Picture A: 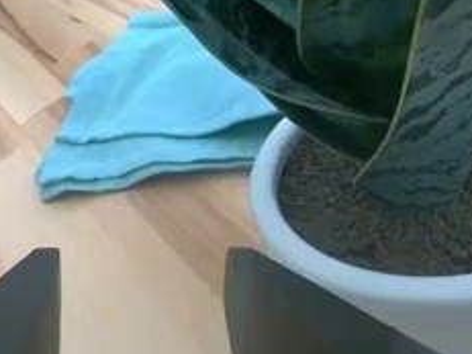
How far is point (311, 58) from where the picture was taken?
14.2cm
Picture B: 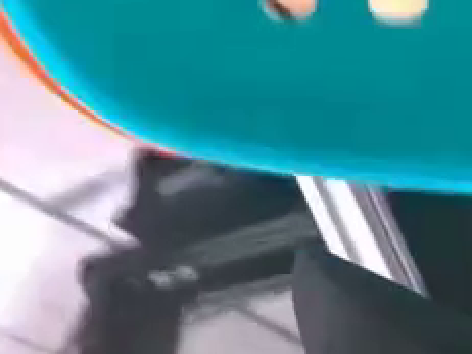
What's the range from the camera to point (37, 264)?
220.6cm
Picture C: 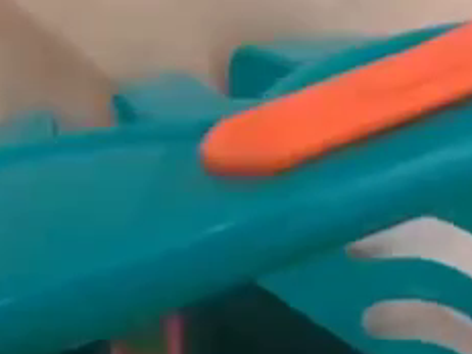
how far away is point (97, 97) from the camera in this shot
15.2cm
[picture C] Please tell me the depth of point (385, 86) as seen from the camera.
6.6cm
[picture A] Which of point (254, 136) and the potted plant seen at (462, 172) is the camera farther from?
point (254, 136)
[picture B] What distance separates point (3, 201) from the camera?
191.4cm
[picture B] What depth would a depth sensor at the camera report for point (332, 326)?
9.9cm
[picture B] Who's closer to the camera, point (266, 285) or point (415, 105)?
point (415, 105)
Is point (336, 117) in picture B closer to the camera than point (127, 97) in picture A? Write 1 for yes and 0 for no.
1
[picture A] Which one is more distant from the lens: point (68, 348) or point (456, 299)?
point (68, 348)
